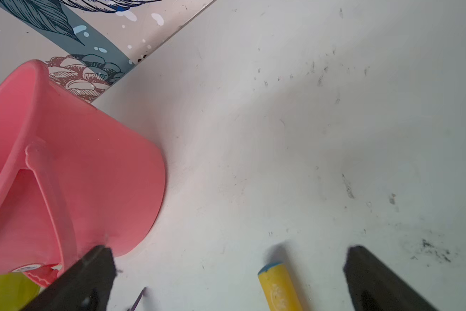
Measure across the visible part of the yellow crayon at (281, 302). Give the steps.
Physical span ≈ 2.4 cm
Endpoints: (269, 307), (297, 297)
Span in pixels = √((297 − 269)² + (307 − 297)²) = 30 px
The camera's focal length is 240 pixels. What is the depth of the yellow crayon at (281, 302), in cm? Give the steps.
Distance = focal length × physical span / span in pixels = 240 × 2.4 / 30 = 19.2 cm
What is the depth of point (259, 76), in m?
0.319
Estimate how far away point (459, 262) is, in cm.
16.4
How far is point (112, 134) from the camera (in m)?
0.267
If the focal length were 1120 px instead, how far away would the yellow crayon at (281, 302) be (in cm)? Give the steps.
Distance = focal length × physical span / span in pixels = 1120 × 2.4 / 30 = 89.6 cm
